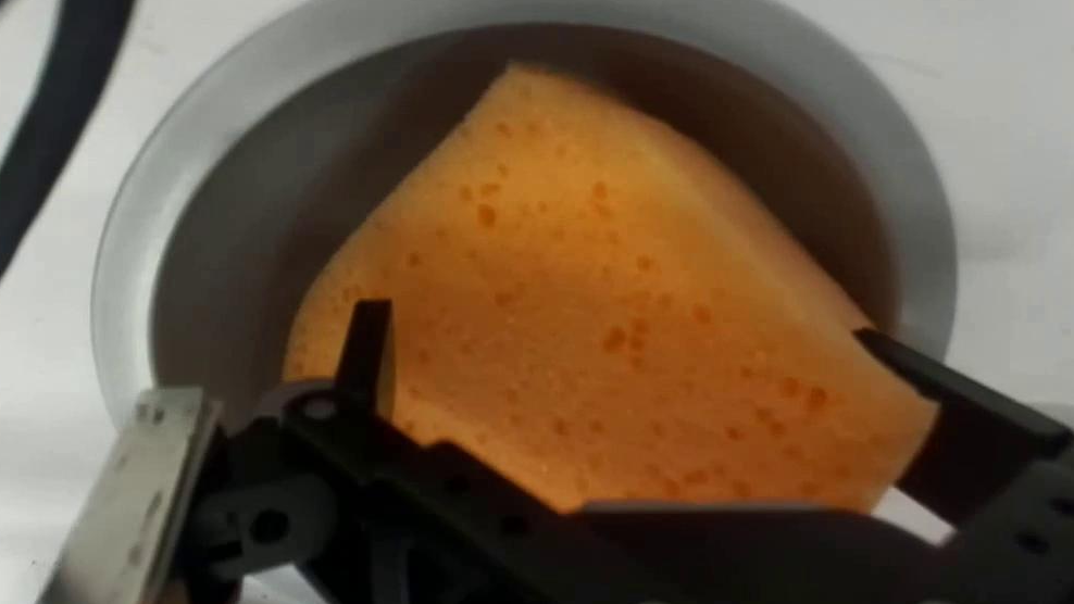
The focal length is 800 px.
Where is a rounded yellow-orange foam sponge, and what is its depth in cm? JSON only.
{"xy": [632, 356], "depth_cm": 13.7}
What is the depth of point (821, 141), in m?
0.135
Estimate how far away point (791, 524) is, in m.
0.093
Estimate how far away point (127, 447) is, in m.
0.104
